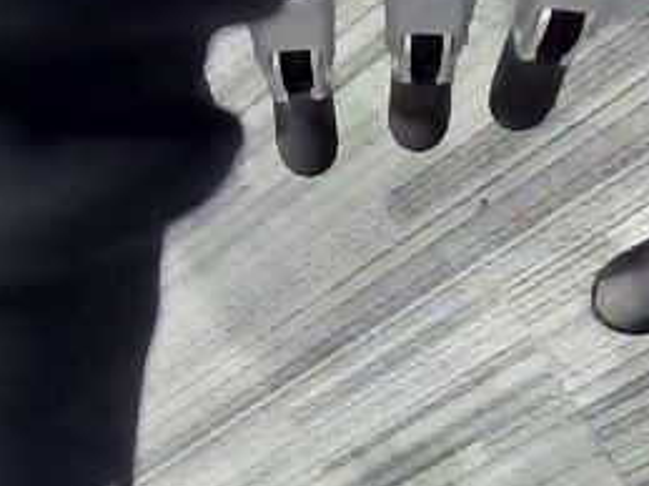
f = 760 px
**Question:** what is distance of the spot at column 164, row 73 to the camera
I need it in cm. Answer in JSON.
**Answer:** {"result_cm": 6.2}

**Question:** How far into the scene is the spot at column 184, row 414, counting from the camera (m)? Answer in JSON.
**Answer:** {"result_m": 0.711}

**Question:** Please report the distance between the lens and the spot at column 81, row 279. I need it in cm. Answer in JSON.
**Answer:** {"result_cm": 6.0}

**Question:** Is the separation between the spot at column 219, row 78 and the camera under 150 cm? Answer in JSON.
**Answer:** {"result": true}

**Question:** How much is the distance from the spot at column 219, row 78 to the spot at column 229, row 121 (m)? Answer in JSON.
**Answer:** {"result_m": 0.669}

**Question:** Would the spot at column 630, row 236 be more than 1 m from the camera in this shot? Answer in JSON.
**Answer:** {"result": false}

